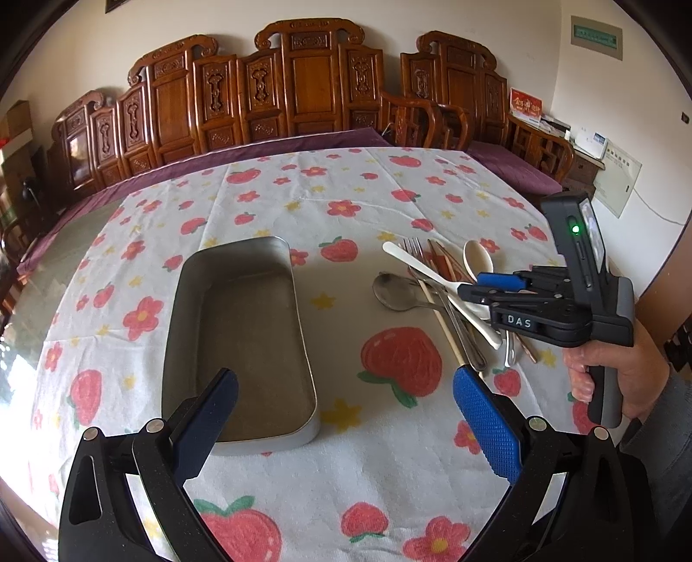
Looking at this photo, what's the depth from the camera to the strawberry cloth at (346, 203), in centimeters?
~43.0 cm

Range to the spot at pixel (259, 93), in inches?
~36.8 in

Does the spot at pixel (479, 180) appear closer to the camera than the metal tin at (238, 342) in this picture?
no

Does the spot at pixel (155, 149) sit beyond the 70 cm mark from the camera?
yes

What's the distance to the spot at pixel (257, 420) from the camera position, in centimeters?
~20.3 cm

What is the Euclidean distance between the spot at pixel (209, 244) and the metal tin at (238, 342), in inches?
~7.5 in

